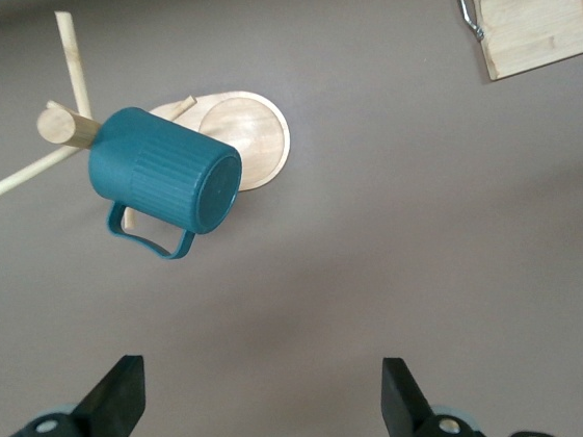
Question: Question for the scene: gripper goes 30 cm ahead in its facing direction — is the cup near (165, 179) still beyond it?
Answer: no

Question: Left/right offset of the cup near (165, 179) with respect to the end effector? Round it. Use a full sentence.
Answer: For the fingers to line up with the cup near (165, 179), the hand should shift 8 cm to the left.

